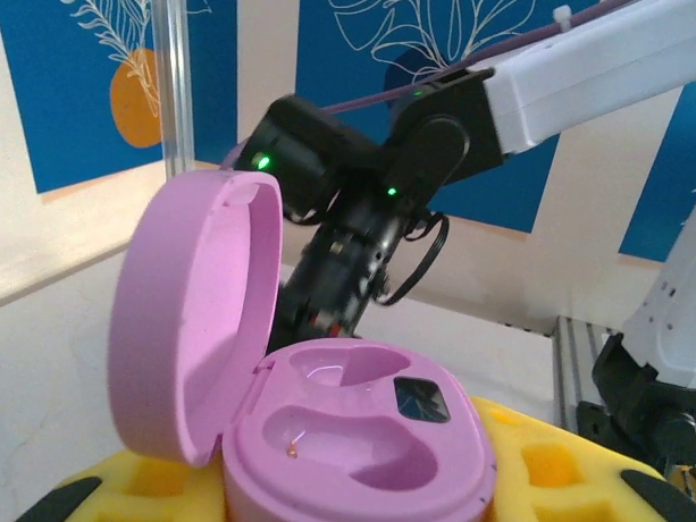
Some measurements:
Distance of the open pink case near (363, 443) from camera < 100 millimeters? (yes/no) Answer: yes
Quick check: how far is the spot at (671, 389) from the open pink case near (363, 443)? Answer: 383 millimeters
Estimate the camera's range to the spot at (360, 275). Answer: 290 millimeters
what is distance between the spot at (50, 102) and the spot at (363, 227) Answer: 568 millimeters
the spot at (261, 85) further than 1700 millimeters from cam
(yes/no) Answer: no
